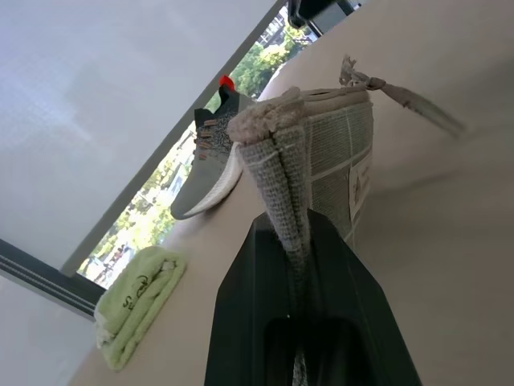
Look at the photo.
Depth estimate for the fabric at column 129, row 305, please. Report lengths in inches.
About 15.3 inches.
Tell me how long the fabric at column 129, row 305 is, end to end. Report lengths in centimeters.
About 14.1 centimeters.
